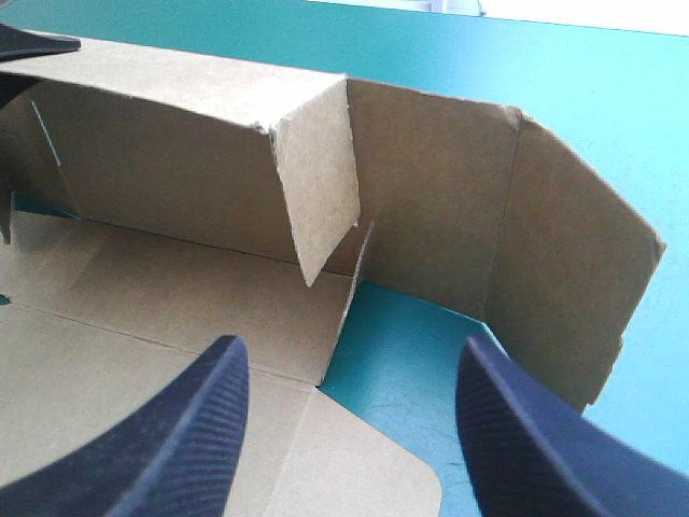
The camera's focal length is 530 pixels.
Q1. What is the range offset of the surface at x=36, y=364 behind the surface at x=262, y=93, in cm? Reply in plain English.
A1. The surface at x=36, y=364 is farther by 12.5 centimeters.

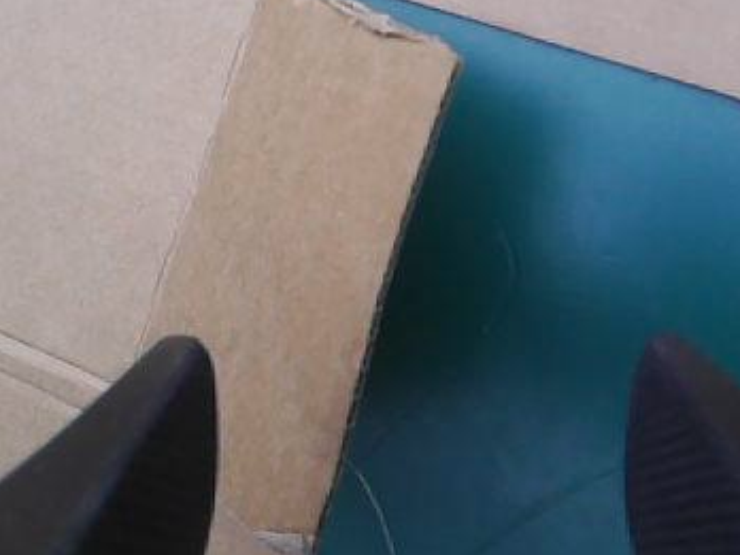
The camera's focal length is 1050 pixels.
Q2. What is the range offset of the surface at x=609, y=328 behind the surface at x=694, y=522, in cm? Reply in plain English.
A2. The surface at x=609, y=328 is farther by 10.3 centimeters.

